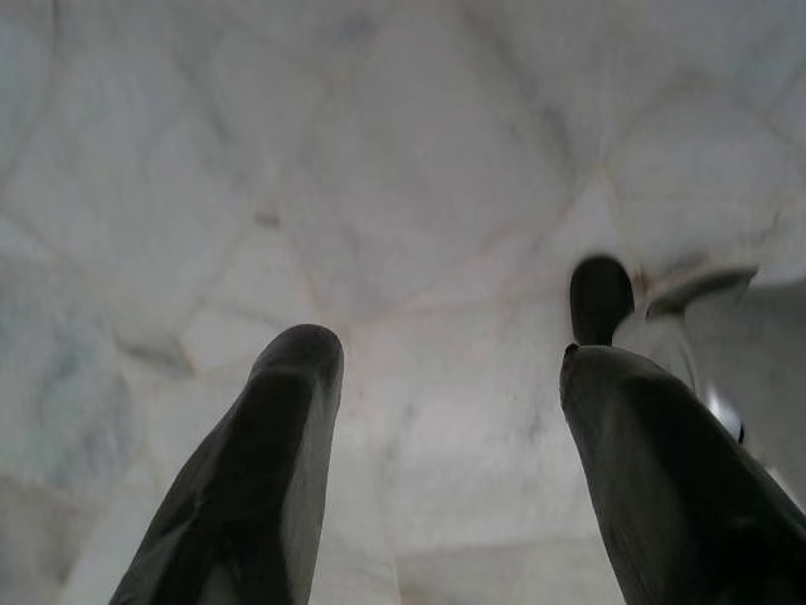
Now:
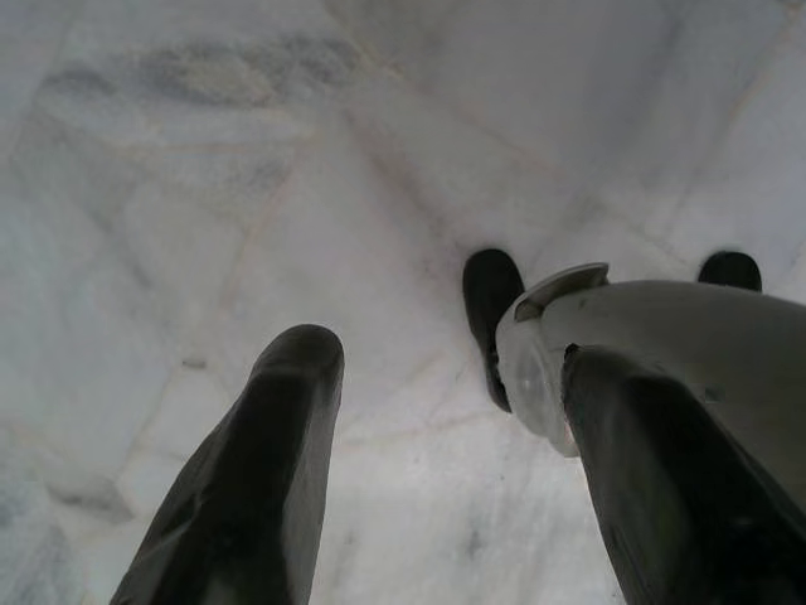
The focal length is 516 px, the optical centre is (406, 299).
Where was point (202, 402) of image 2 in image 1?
[270, 260]
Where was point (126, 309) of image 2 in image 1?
[203, 160]
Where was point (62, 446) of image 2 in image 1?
[130, 297]
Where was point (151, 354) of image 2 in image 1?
[224, 208]
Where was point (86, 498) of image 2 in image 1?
[150, 351]
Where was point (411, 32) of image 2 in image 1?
out of view
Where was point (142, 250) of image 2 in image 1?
[224, 99]
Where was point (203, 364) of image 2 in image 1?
[276, 221]
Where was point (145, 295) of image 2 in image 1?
[223, 147]
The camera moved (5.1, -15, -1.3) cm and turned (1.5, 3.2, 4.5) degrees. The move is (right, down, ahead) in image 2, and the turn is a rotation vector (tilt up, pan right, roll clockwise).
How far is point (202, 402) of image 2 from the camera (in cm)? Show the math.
Match in image 1: (270, 260)
Lens distortion: small
Corrected for the turn = (270, 260) rotated by (-1.5, -3.2, -4.5) degrees = (237, 285)
Parallax in y = 285 - 402 = -117 px
Pixels from centre = 285 - 299 = -14 px
Depth = (focal length * move down - pixels from centre * move ahead) / parallax = (516 * (-15) - (-14) * (-1.3)) / (-117) = (-7740 - 18.2) / (-117) = -7758.2 / (-117) = 66.3 cm
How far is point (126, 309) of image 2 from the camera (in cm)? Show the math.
Match in image 1: (203, 160)
Lens distortion: small
Corrected for the turn = (203, 160) rotated by (-1.5, -3.2, -4.5) degrees = (160, 189)
Parallax in y = 189 - 309 = -120 px
Pixels from centre = 189 - 299 = -110 px
Depth = (focal length * move down - pixels from centre * move ahead) / parallax = (516 * (-15) - (-110) * (-1.3)) / (-120) = (-7740 - 143) / (-120) = -7883 / (-120) = 65.7 cm
